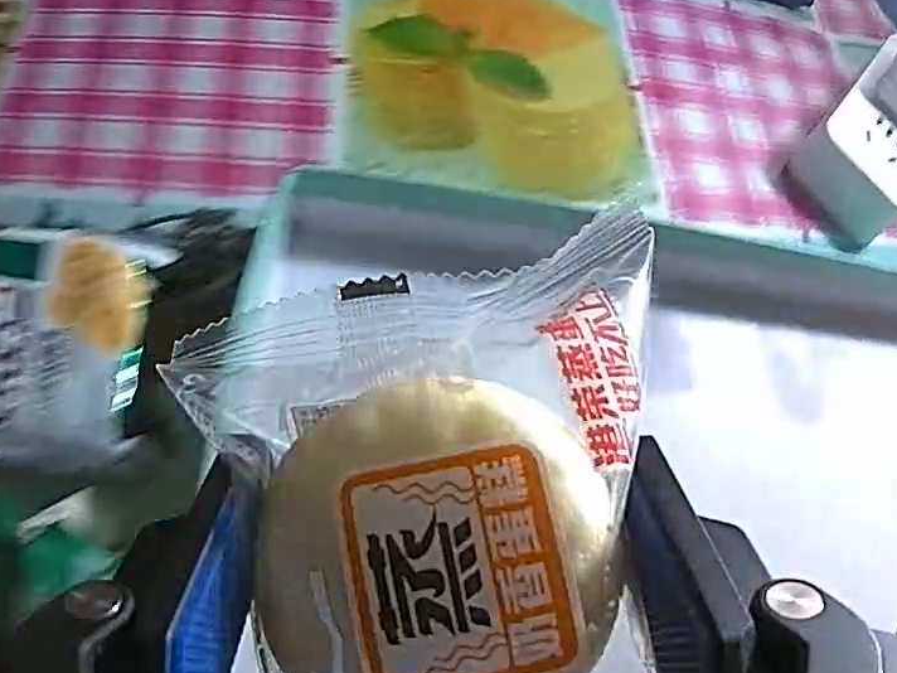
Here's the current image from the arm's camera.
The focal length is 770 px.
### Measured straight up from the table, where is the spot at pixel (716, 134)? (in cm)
About 0.0 cm

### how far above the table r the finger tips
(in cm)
About 9.2 cm

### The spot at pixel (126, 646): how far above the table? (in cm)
About 13.4 cm

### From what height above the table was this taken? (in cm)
About 22.2 cm

